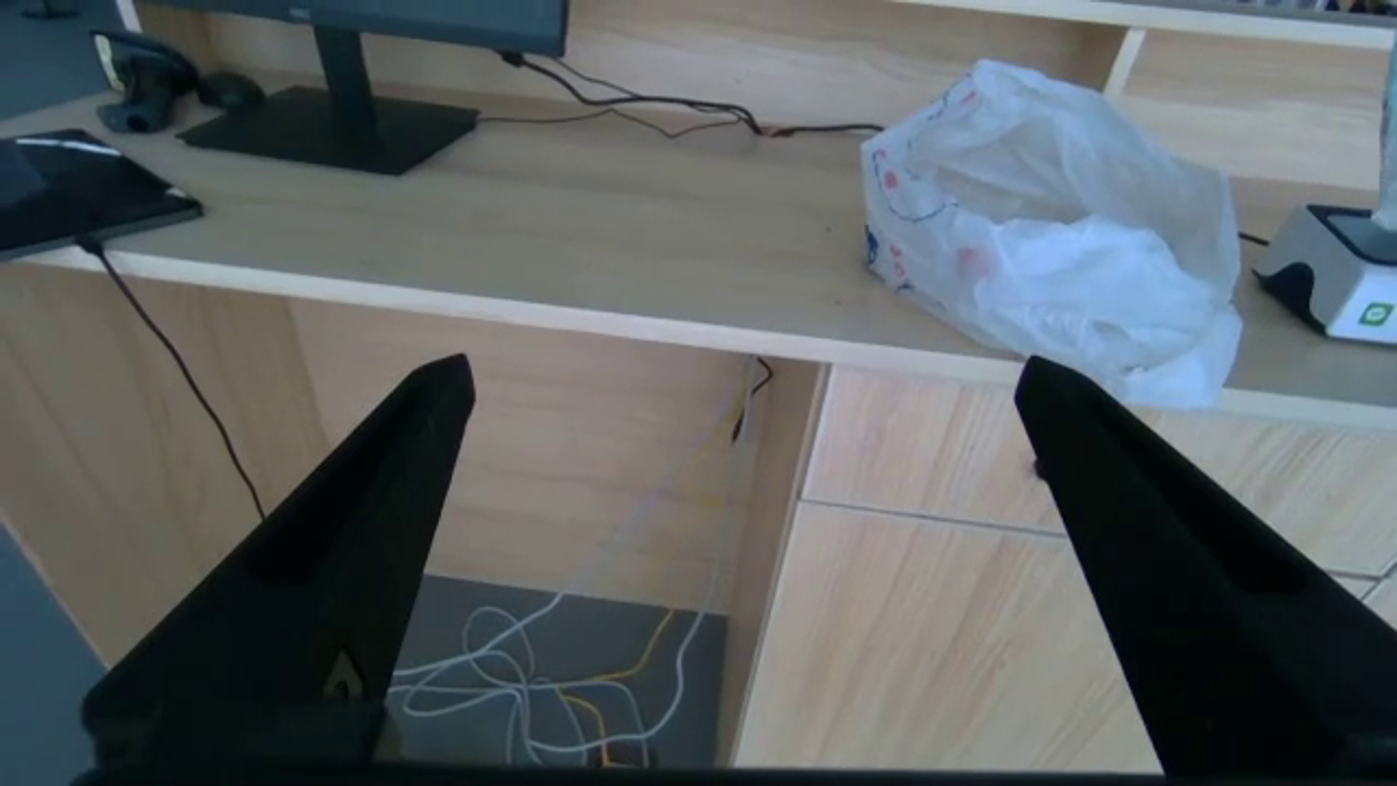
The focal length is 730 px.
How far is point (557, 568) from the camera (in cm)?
133.5
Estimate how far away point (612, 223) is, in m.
0.575
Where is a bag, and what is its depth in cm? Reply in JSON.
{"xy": [1055, 236], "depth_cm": 40.1}
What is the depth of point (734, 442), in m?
1.114
